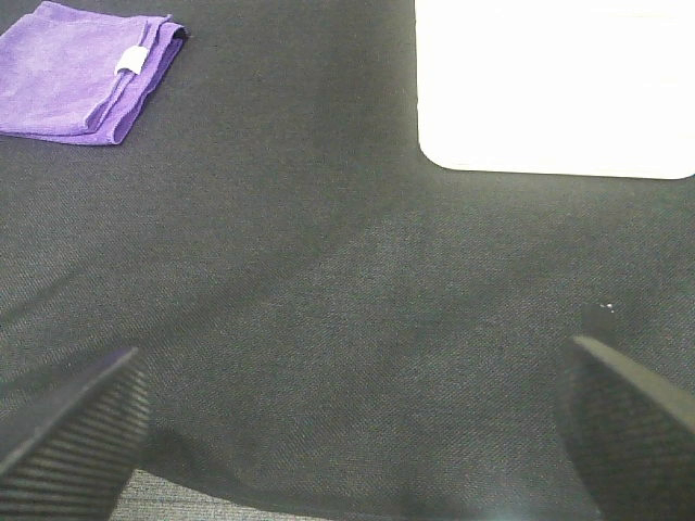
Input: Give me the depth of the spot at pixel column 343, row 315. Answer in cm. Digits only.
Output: 36.7
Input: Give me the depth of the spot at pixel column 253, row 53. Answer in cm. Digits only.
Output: 52.8
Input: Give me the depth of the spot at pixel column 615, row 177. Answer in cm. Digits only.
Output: 41.9
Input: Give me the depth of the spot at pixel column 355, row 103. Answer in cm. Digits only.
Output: 48.2
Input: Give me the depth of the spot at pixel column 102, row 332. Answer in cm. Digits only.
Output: 37.0
